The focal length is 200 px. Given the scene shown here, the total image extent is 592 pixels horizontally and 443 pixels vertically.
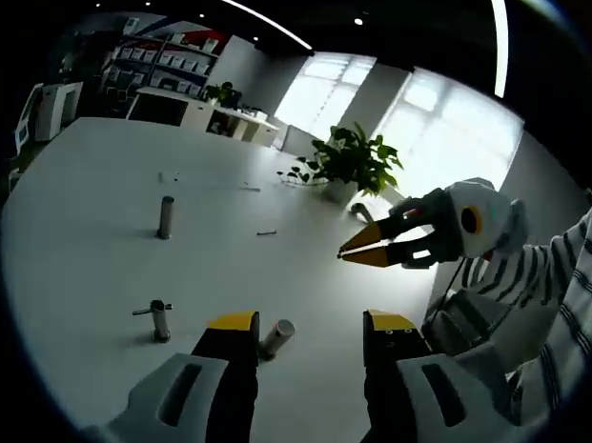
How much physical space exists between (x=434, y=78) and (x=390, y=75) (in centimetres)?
65.2

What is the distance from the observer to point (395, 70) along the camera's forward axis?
2.033m

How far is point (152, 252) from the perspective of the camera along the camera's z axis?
0.765 feet

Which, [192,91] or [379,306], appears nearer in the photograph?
[379,306]

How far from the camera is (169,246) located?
10.30 inches

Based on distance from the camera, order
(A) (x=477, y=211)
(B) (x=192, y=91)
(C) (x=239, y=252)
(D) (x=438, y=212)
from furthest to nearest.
(B) (x=192, y=91) → (C) (x=239, y=252) → (D) (x=438, y=212) → (A) (x=477, y=211)

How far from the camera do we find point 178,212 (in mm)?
332

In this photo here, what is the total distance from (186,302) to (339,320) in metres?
0.236

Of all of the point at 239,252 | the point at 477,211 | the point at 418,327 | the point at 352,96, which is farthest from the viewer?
the point at 352,96

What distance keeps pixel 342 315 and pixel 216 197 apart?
0.363m

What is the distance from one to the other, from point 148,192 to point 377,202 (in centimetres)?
145.4

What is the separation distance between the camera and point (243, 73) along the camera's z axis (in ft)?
13.047

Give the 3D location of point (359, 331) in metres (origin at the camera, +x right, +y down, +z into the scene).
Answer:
(0.106, 0.186, 0.295)

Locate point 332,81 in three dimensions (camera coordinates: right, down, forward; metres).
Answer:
(0.608, -2.514, 2.946)

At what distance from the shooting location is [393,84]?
208.5 cm

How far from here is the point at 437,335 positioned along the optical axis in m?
0.854

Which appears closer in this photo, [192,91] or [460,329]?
[460,329]

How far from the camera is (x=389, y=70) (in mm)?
2097

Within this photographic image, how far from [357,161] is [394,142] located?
1925 millimetres

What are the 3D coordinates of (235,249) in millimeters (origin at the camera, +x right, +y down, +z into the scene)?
(-103, 47, 335)

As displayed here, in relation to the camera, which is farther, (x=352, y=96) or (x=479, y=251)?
(x=352, y=96)

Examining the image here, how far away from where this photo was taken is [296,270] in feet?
1.205

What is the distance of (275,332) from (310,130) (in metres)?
3.532
